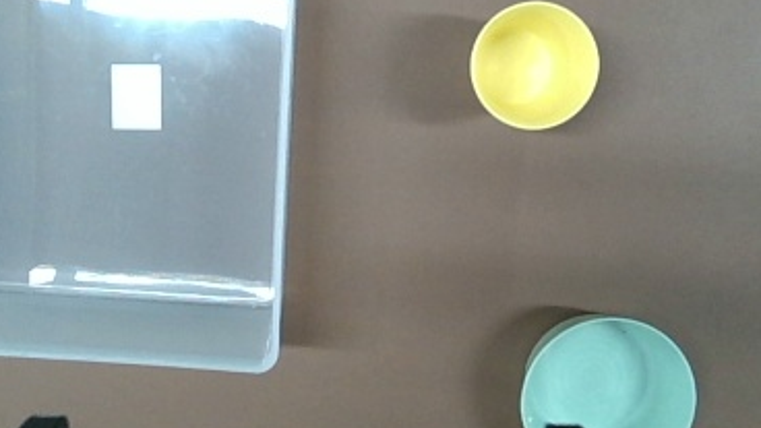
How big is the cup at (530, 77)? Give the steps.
Physical size ≈ 8.6 cm
Edge pixels: (514, 127), (555, 4)
Size in pixels = √((555 − 514)² + (127 − 4)²) = 130 px
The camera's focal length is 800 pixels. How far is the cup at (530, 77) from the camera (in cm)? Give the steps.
Depth = focal length × physical size / size in pixels = 800 × 8.6 / 130 = 52.9 cm
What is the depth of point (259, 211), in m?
0.577
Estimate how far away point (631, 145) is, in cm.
56.7
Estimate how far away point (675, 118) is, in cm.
56.4
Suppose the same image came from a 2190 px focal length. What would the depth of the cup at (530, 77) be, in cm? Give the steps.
Depth = focal length × physical size / size in pixels = 2190 × 8.6 / 130 = 144.9 cm
